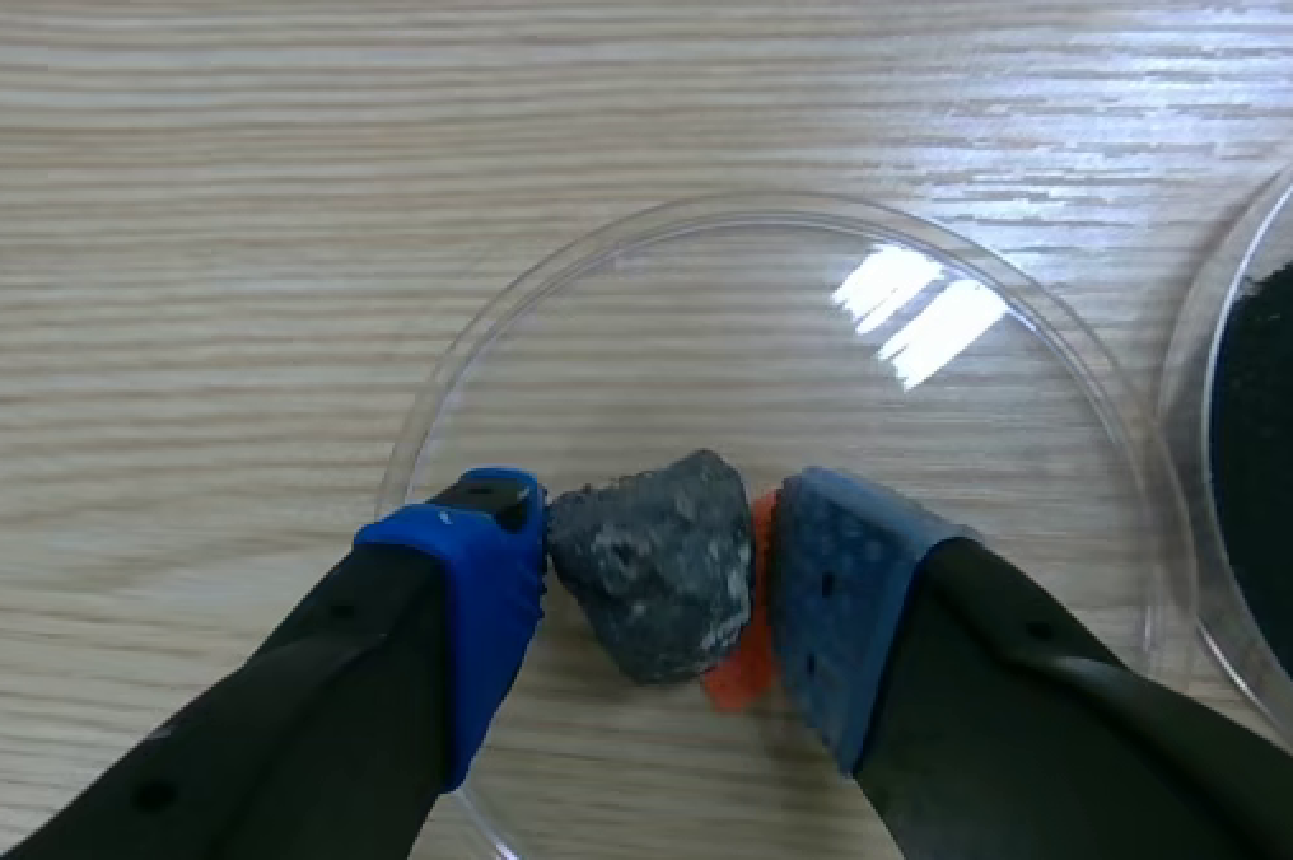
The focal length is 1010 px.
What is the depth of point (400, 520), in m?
0.11
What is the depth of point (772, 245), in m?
0.13
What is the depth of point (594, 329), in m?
0.13
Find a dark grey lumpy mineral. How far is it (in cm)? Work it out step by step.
Location: (652, 548)
Opposite edges: (633, 477), (696, 674)
Size in pixels = sqrt((696 - 633)^2 + (674 - 477)^2) = 207 px
Physical size ≈ 2.7 cm
Distance from the camera = focal length * physical size / size in pixels = 1010 * 2.7 / 207 = 13.2 cm
